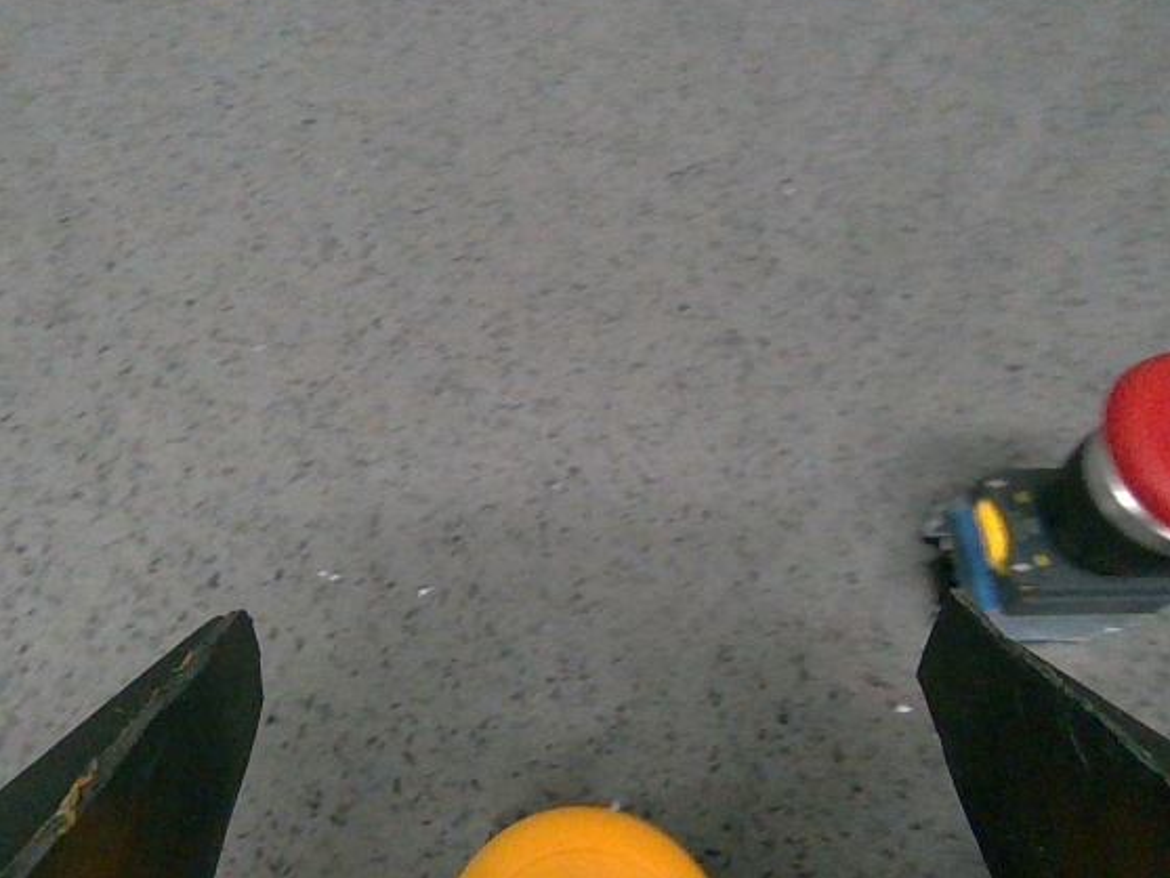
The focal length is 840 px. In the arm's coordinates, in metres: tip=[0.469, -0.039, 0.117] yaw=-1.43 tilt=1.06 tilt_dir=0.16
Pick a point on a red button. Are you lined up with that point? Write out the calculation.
Red button: at (1101, 538)
Spot straight below the gripper: (551, 757)
Gap right in the image ~ 0.097 m
Gap up in the image ~ 0.029 m
Image right, in the arm's axes = (cos(yaw), sin(yaw)) = (cos(-1.43), sin(-1.43)) = (0.140, -0.990)
Image up, in the arm's axes = (-sin(yaw), cos(yaw)) = (0.990, 0.140)
Move = gap right * image right + gap up * image up = 0.097 * (0.140, -0.990) + 0.029 * (0.990, 0.140) = (0.042, -0.092) m
Target = tip + move = (0.469, -0.039) + (0.042, -0.092) = (0.511, -0.131) m
Distance to move = sqrt(0.042**2 + (-0.092)**2) = 0.101 m
Lined up (within 0.02 m)? 0.101 >= 0.02, so no
